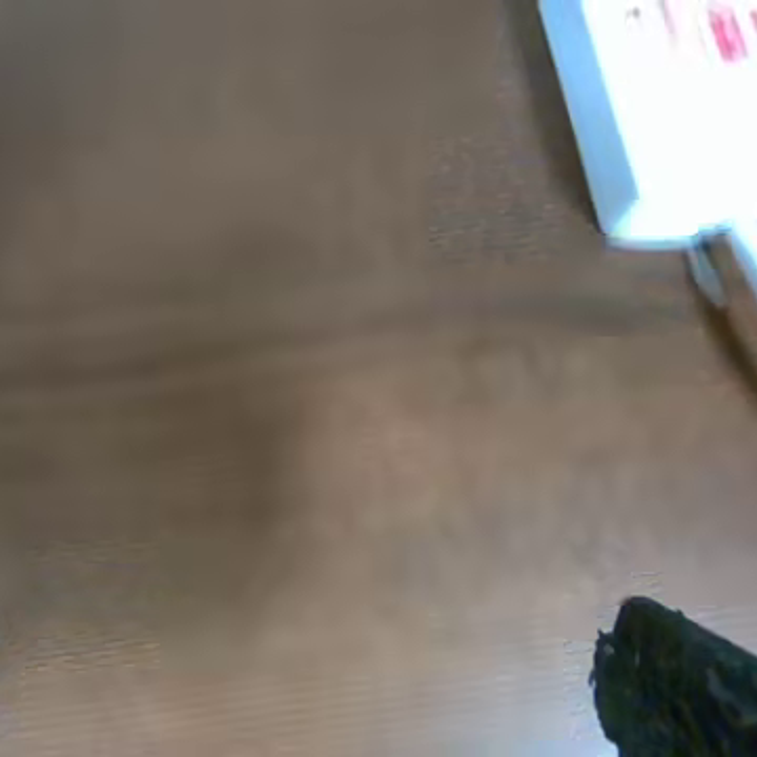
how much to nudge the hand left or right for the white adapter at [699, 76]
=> 11.0cm to the right
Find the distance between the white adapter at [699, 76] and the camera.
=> roughly 18.2cm
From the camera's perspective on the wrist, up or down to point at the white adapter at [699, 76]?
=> up
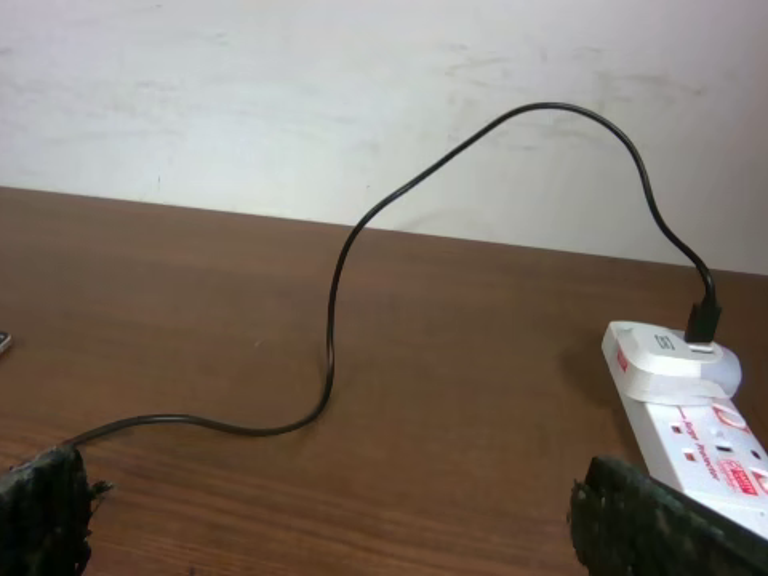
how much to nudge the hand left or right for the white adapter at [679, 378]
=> 21.4cm to the right
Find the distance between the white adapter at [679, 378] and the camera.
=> roughly 32.4cm
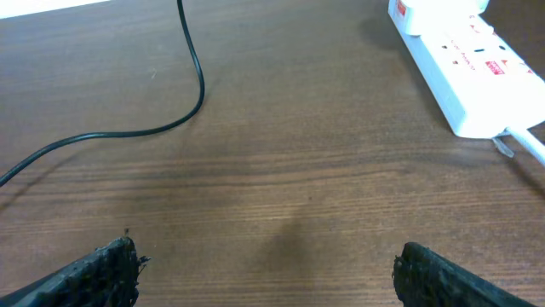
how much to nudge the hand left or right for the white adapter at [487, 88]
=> 15.5cm to the right
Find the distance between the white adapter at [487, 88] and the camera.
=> roughly 19.6cm
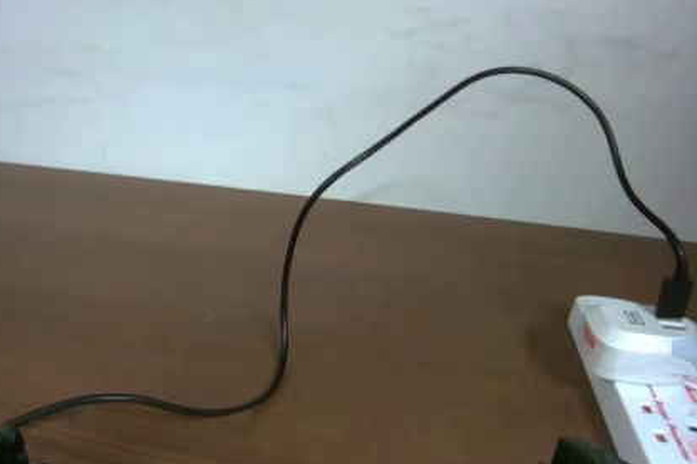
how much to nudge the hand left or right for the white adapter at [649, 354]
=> 21.3cm to the right
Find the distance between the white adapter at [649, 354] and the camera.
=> roughly 32.4cm
